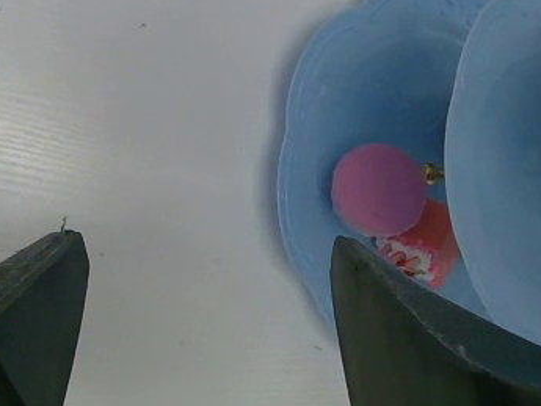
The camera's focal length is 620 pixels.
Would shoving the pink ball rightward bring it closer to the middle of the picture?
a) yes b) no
b
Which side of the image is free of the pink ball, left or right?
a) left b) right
a
